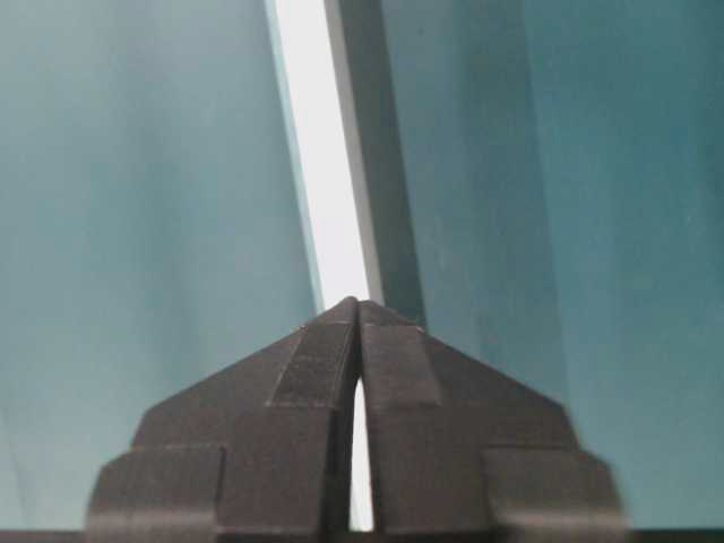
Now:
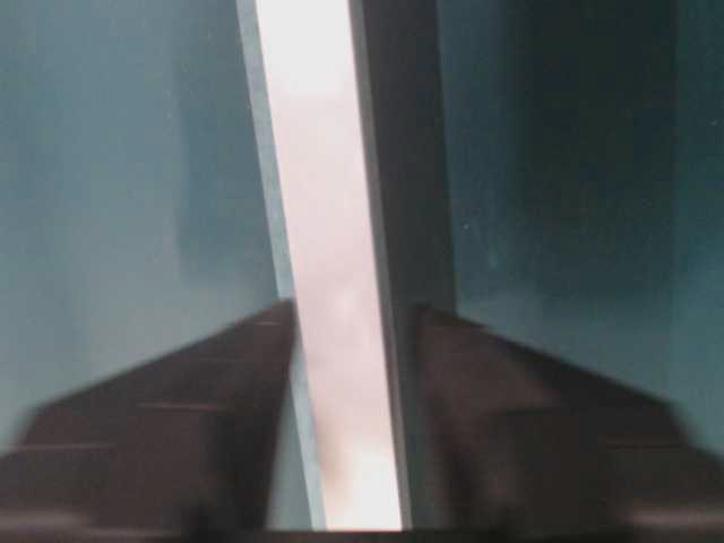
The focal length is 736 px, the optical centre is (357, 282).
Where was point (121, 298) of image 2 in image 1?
[217, 285]
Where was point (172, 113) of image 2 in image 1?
[247, 174]
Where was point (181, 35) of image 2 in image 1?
[252, 130]
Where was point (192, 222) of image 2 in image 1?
[258, 236]
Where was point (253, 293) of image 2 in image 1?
[295, 278]
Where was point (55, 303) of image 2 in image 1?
[178, 290]
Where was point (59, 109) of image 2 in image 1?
[184, 175]
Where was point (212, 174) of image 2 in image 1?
[269, 207]
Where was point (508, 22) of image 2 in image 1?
[431, 113]
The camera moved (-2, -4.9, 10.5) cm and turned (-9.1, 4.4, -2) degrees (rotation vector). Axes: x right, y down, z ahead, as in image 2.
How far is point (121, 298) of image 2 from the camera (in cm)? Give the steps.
In image 1: (217, 285)
Lens distortion: small
With the camera's turn undone = (217, 285) rotated by (9.1, -4.4, 2) degrees = (157, 160)
Disparity in y = 160 - 298 = -138 px
Pixels from centre = 160 - 282 = -122 px
Depth = (focal length · move down - pixels from centre · move ahead) / disparity = (736 · (-4.9) - (-122) · 10.5) / (-138) = (-3606.4 - (-1281)) / (-138) = -2325.4 / (-138) = 16.9 cm
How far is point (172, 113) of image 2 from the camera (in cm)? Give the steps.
In image 1: (247, 174)
Lens distortion: small
With the camera's turn undone = (247, 174) rotated by (9.1, -4.4, 2) degrees = (189, 43)
Disparity in y = 43 - 113 = -70 px
Pixels from centre = 43 - 282 = -239 px
Depth = (focal length · move down - pixels from centre · move ahead) / disparity = (736 · (-4.9) - (-239) · 10.5) / (-70) = (-3606.4 - (-2509.5)) / (-70) = -1096.9 / (-70) = 15.7 cm
